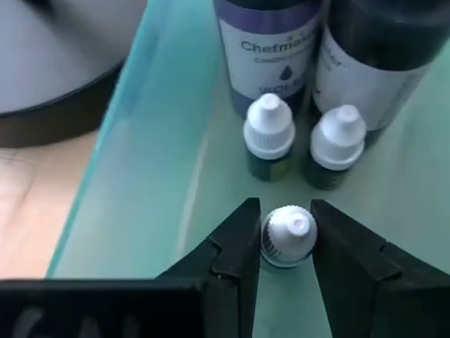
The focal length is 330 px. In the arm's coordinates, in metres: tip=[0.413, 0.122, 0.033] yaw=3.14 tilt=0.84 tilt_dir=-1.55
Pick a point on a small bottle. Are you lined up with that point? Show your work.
Small bottle: at (269, 126)
Spot straight below the gripper: (291, 217)
Error right in the image ≈ -0.007 m
Error up in the image ≈ 0.021 m
Image right, in the arm's axes = (cos(yaw), sin(yaw)) = (cos(3.14), sin(3.14)) = (-1.000, 0.002)
Image up, in the arm's axes = (-sin(yaw), cos(yaw)) = (-0.002, -1.000)
Move = error right × image right + error up × image up = -0.007 × (-1.000, 0.002) + 0.021 × (-0.002, -1.000) = (0.007, -0.021) m
New position = tip + move = (0.413, 0.122) + (0.007, -0.021) = (0.420, 0.101) m
Length of the move = √(0.007² + (-0.021)²) = 0.022 m
Lined up (within 0.02 m)? 0.022 ≥ 0.02, so no
